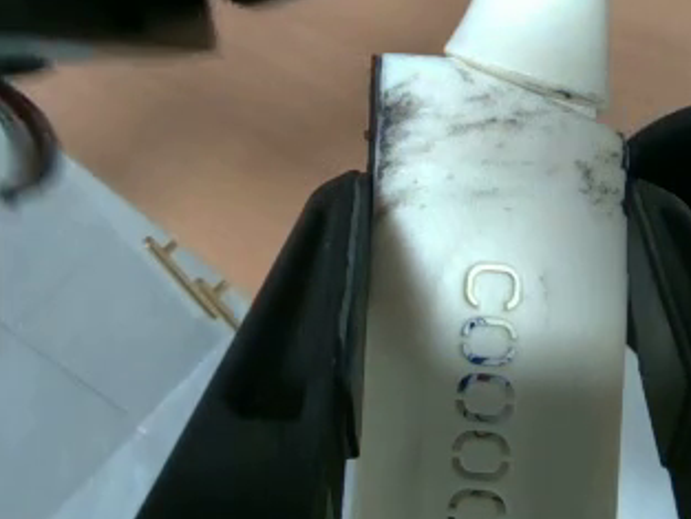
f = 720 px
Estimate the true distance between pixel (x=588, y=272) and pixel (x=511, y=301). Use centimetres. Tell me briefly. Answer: The distance is about 1.5 centimeters.
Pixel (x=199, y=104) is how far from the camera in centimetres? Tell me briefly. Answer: 74.4 centimeters.
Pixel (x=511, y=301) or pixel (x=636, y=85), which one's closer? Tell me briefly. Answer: Pixel (x=511, y=301) is nearer the lens.
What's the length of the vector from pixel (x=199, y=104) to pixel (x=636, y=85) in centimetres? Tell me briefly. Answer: Around 42.6 centimeters, point to point.
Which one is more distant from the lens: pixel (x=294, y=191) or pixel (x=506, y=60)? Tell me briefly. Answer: Pixel (x=294, y=191), it's more distant.
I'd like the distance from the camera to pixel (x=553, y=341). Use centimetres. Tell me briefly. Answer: 12.0 centimeters.
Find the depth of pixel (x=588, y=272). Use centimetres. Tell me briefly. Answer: Approximately 12.2 centimeters.
